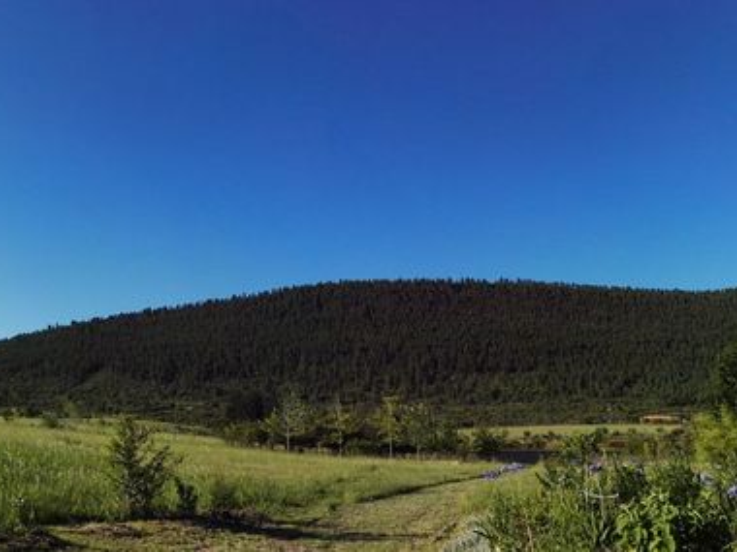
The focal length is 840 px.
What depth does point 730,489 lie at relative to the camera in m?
9.89

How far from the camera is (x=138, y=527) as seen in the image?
59.5ft

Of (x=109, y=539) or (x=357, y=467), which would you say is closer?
(x=109, y=539)

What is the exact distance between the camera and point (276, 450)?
65.1 m

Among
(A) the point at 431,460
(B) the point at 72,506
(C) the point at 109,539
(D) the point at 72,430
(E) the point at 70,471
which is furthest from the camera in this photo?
(A) the point at 431,460

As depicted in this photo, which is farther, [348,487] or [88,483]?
[348,487]

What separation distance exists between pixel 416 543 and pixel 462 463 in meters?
37.0

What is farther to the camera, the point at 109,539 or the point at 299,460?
the point at 299,460

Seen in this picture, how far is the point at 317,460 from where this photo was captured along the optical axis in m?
51.6

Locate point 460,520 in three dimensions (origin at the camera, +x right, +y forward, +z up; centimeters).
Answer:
(201, 1848, -536)

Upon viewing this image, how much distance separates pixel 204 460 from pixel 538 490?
29.5 m

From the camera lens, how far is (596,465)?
39.5ft

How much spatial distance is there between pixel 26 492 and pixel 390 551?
8.97 metres

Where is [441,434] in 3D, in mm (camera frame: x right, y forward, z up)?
(5814, 67600, -12783)

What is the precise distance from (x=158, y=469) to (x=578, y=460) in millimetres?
12664

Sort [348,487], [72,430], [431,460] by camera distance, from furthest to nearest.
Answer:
[431,460], [72,430], [348,487]

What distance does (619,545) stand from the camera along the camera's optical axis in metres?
7.53

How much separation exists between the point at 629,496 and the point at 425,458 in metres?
52.8

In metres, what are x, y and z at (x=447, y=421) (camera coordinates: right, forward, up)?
(6.67, 71.82, -12.42)

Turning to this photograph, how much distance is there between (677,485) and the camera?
10624mm

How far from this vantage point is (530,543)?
29.8ft

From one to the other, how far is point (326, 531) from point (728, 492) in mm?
12011

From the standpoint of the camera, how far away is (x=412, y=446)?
69.4 meters
